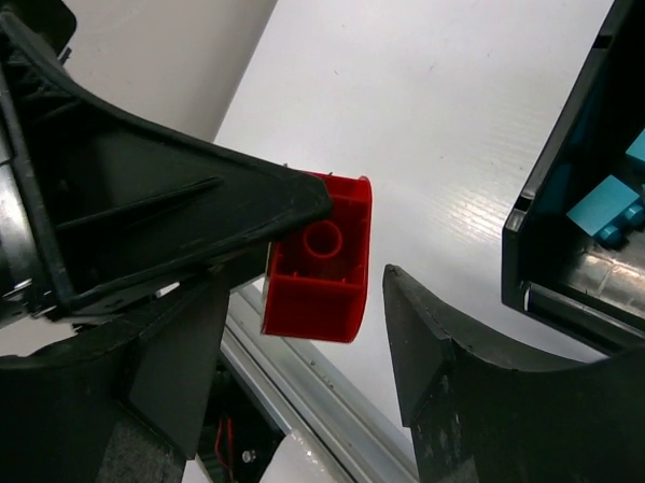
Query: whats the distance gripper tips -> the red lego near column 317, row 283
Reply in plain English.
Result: About 1.8 cm straight-line.
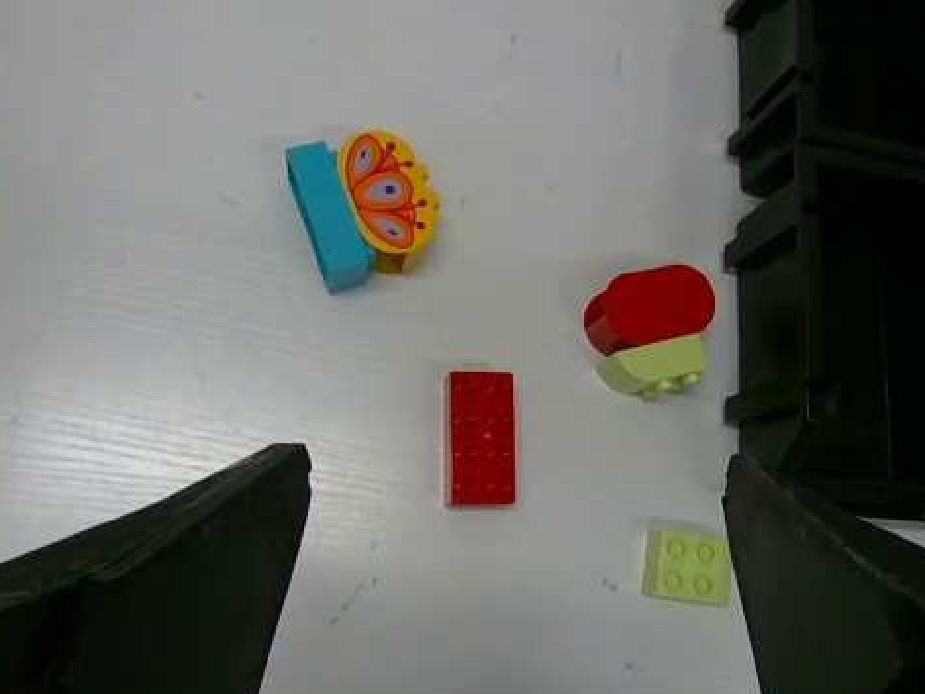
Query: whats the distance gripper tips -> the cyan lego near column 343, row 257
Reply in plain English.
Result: About 23.1 cm straight-line.
